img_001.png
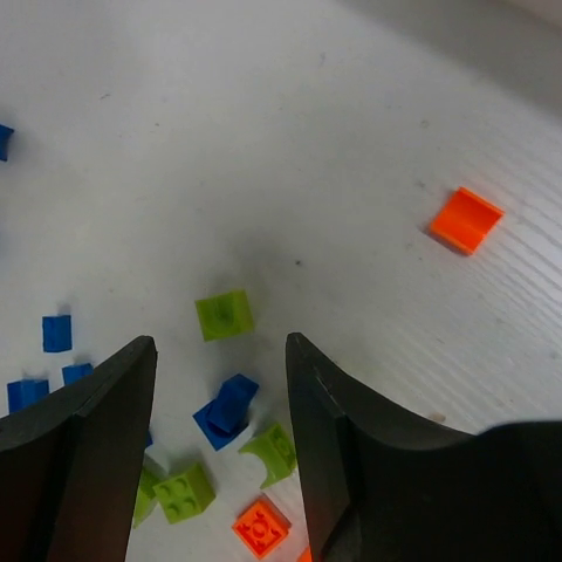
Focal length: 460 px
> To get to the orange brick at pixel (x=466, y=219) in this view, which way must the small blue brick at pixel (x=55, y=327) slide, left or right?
right
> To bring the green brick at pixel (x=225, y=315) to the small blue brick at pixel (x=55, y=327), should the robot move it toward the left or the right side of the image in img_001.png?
left
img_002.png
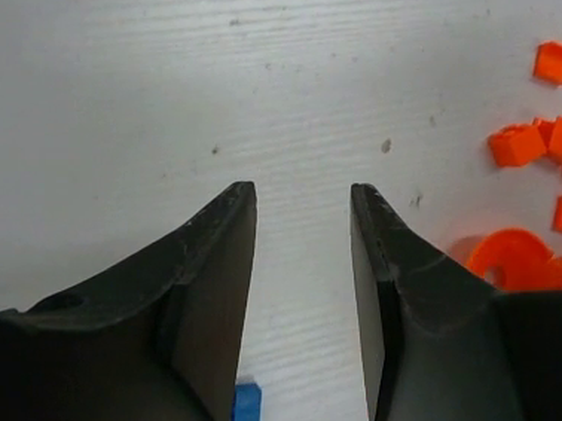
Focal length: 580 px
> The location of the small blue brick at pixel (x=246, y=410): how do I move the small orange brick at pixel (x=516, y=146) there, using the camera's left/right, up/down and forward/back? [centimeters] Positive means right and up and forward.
-11.0, -9.5, -3.7
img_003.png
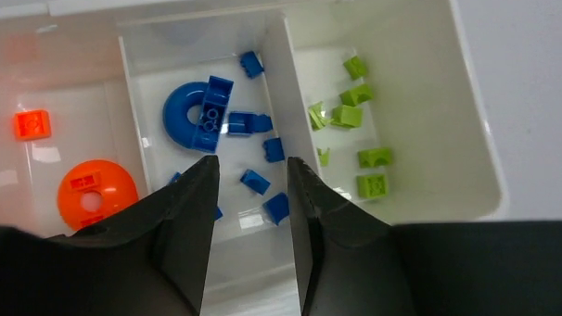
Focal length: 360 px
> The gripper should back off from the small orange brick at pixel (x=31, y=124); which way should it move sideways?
right
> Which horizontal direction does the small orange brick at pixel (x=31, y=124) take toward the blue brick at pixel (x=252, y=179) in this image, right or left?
right
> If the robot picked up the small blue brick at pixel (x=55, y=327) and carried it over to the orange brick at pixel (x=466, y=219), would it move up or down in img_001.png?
up
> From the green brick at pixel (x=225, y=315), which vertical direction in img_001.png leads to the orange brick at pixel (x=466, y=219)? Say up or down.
up
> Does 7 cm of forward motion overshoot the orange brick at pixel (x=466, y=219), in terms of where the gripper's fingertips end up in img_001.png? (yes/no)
Yes.
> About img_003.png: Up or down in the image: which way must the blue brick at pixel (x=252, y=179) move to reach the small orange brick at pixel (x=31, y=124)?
up
